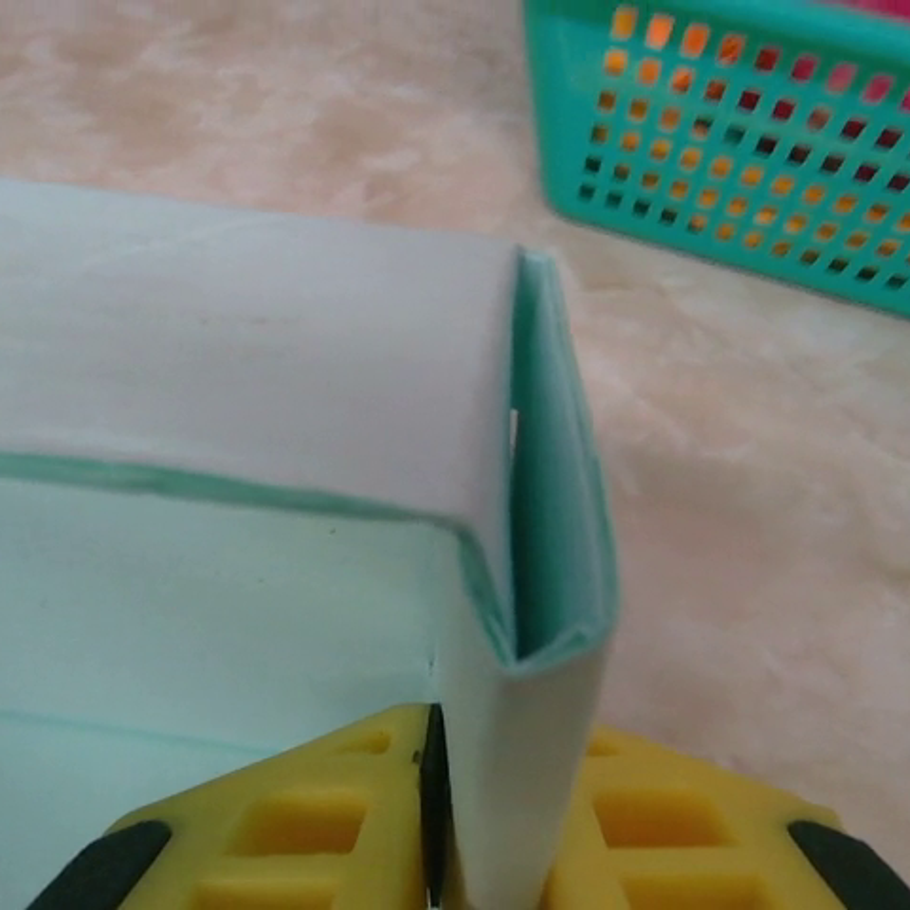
vertical distance from gripper axis to the basket at x=878, y=162 (gripper frame) in inches? Just the number. Use signs: + is down. -2.2
How far should the hand move laterally to line up with the basket at x=878, y=162 in inches? Just the number. Positive means right. +4.8
If we only count the gripper's forward direction, how far is the basket at x=878, y=162 from the fingertips in inches? Just the number. 6.9
